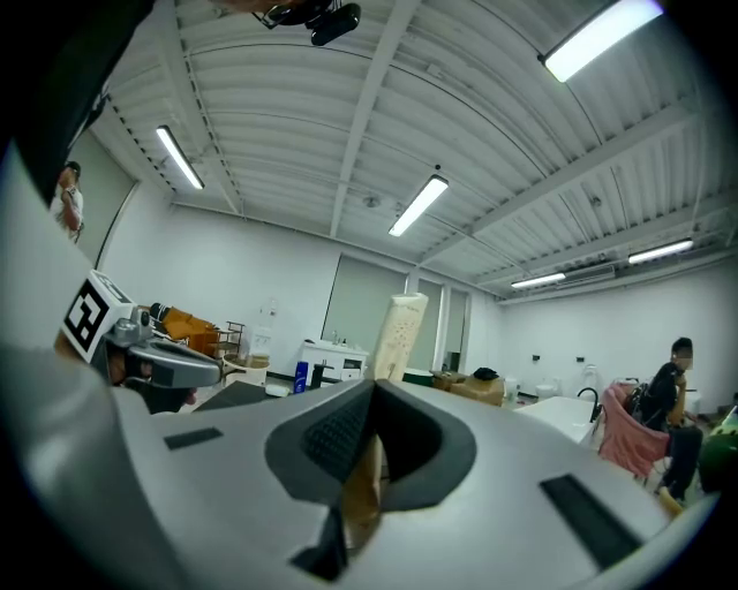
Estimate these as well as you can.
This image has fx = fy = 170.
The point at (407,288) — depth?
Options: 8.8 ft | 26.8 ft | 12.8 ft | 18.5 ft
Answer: 12.8 ft
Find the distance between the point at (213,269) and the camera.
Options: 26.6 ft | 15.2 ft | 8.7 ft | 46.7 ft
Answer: 8.7 ft
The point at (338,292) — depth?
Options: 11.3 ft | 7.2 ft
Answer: 11.3 ft
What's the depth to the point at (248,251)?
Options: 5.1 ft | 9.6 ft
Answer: 9.6 ft
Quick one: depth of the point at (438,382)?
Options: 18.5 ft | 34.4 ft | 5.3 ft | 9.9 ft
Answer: 9.9 ft
